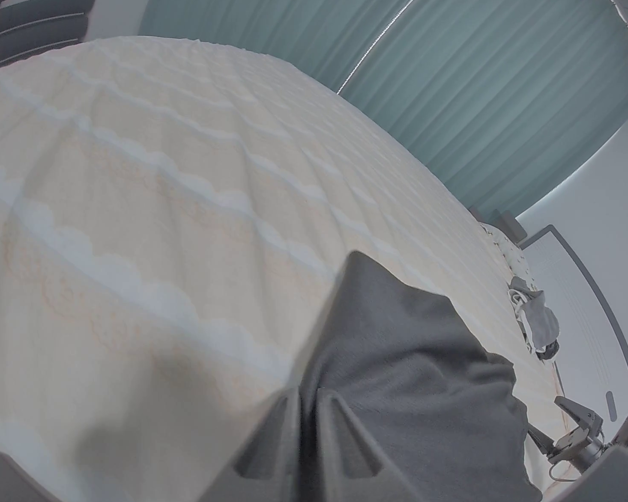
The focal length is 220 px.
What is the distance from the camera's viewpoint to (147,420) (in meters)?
0.049

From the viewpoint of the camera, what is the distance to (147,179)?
0.107m

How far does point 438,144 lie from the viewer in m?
1.367

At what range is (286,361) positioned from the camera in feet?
0.312

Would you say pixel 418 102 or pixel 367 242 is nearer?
pixel 367 242

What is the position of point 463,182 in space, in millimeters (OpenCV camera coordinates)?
(1139, -553, 1507)

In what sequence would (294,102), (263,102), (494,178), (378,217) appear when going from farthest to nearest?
(494,178)
(294,102)
(263,102)
(378,217)

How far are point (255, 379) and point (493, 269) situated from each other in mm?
882

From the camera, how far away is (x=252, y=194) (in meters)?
0.151

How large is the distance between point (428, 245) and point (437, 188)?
0.677 m

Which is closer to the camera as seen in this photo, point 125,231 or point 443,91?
point 125,231

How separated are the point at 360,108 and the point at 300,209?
1503 millimetres

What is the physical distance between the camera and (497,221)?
5.232ft

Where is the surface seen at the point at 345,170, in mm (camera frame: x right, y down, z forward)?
(41, -107, 287)

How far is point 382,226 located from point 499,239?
56.75 inches

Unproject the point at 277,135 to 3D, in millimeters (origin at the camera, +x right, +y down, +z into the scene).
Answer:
(-40, -131, 237)

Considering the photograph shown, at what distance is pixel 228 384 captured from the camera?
73mm

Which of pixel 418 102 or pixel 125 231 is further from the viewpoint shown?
pixel 418 102

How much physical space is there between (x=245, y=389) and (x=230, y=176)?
0.133m

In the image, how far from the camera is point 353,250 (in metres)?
0.185

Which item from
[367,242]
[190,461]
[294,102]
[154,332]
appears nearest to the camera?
[190,461]

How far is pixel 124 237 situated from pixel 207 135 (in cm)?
12.2

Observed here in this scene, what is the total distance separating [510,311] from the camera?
19.82 inches
